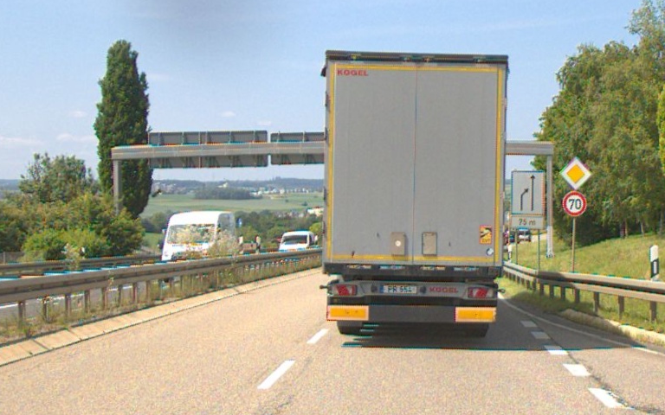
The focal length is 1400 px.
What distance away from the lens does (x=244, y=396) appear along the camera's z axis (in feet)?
45.2

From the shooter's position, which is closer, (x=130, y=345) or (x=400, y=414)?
(x=400, y=414)

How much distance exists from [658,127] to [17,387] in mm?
41384

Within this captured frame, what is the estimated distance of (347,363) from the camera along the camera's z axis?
57.0 feet

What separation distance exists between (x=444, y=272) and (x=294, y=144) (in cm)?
6147

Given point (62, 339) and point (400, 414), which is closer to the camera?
point (400, 414)

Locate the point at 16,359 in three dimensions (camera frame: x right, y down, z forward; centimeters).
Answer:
(-389, 179, 1765)

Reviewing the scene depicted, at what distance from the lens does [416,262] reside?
19104 millimetres

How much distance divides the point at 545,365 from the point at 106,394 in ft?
19.4

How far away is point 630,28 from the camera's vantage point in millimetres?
64815

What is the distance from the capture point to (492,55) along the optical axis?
1899 centimetres

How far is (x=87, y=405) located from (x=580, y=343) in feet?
32.5

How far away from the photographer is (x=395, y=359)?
1811cm

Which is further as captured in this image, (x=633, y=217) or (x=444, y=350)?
(x=633, y=217)

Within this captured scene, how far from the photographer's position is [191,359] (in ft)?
58.7

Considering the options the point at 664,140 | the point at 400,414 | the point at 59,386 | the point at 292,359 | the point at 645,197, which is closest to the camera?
the point at 400,414

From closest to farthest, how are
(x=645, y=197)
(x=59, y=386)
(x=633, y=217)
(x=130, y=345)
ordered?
(x=59, y=386)
(x=130, y=345)
(x=645, y=197)
(x=633, y=217)

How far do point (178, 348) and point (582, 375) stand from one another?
5.96m

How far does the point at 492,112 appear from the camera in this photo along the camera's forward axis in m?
18.9

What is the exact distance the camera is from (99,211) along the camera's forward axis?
254 ft

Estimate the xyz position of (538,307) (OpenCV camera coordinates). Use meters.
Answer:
(4.65, 2.16, 31.31)

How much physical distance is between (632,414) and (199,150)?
69483 mm

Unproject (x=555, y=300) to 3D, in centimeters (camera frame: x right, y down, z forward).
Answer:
(499, 198, 3105)
